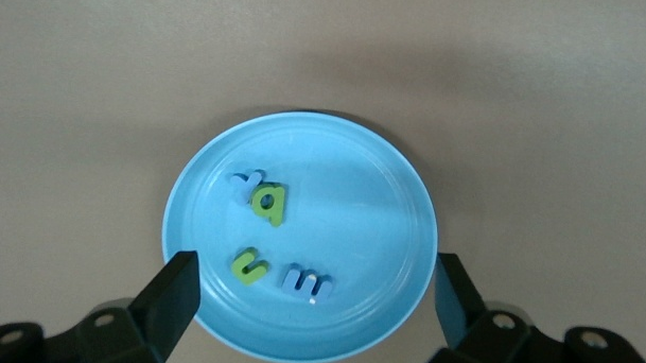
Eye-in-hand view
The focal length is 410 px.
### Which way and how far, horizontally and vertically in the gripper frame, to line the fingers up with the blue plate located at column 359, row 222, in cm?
Right 2.3 centimeters, then down 3.0 centimeters.

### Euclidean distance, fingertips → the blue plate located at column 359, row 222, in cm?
16.0 centimeters.

